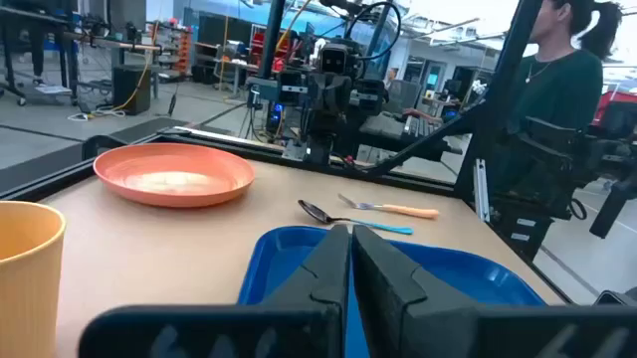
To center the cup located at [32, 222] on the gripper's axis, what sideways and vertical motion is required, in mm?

238mm to the left; 60mm down.

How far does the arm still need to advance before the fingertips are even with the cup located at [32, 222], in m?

0.129m.

